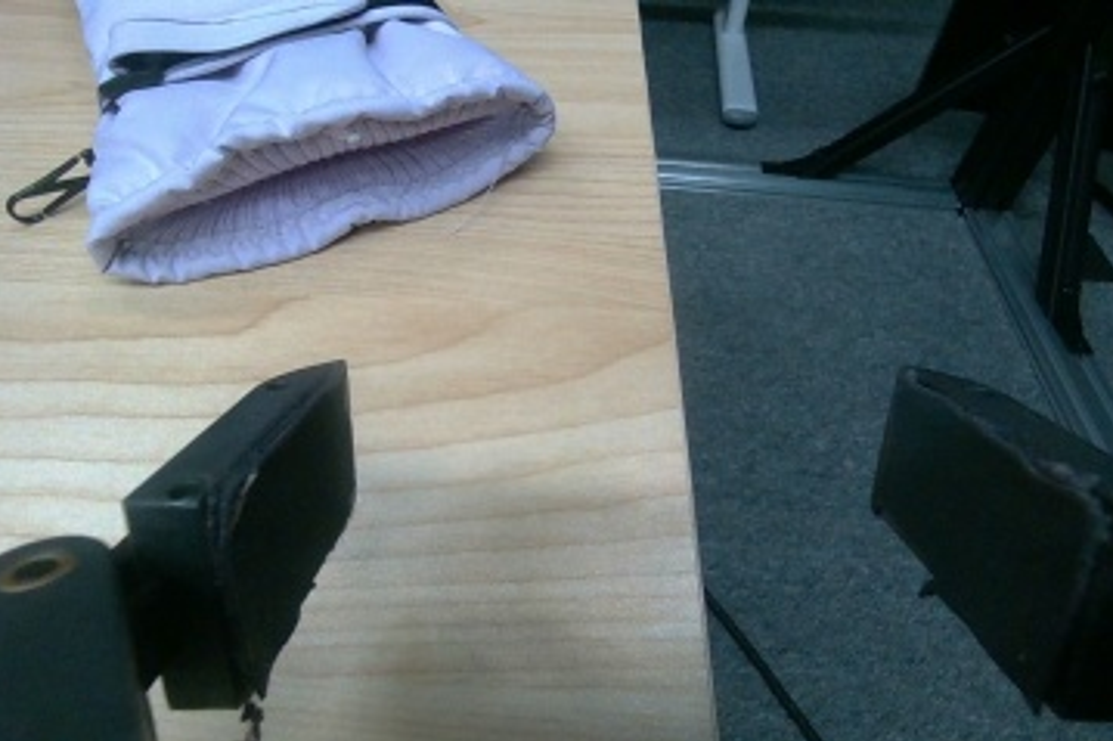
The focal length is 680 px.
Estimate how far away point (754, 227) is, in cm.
116.1
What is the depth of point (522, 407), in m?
0.144
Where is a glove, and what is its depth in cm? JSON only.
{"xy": [308, 116], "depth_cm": 15.3}
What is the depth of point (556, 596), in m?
0.118
